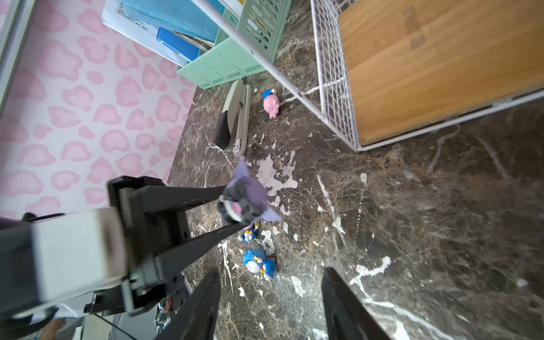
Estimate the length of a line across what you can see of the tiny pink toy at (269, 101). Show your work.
Actual size ≈ 5.0 cm
Edge pixels: (267, 90), (274, 118)
Size in pixels = sqrt((274 - 267)^2 + (118 - 90)^2) = 29 px
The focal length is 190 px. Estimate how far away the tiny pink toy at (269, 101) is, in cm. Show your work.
Depth = focal length * actual size / size in pixels = 190 * 5.0 / 29 = 32.8 cm
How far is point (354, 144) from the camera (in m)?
0.214
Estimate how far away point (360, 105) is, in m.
0.216
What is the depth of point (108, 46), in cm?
53.9
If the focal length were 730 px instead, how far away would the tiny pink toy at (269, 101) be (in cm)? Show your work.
Depth = focal length * actual size / size in pixels = 730 * 5.0 / 29 = 125.9 cm
